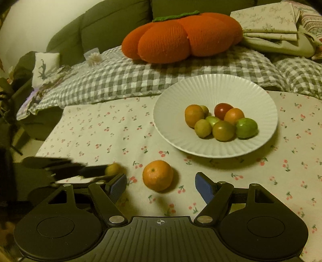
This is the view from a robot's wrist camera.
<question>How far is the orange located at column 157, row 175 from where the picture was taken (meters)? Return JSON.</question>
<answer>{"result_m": 0.187}</answer>
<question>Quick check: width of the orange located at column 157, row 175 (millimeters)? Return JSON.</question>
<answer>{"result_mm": 42}</answer>
